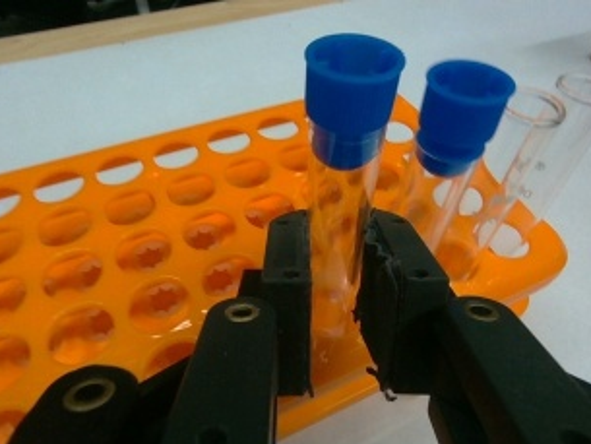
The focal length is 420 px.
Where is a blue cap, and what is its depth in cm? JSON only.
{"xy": [469, 92], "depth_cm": 8.2}
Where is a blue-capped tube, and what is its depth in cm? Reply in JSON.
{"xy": [355, 63], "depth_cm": 6.6}
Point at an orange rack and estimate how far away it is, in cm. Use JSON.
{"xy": [64, 262], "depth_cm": 14.3}
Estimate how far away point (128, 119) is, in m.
0.27
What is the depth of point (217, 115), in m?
0.27
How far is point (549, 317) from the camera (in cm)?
18.0
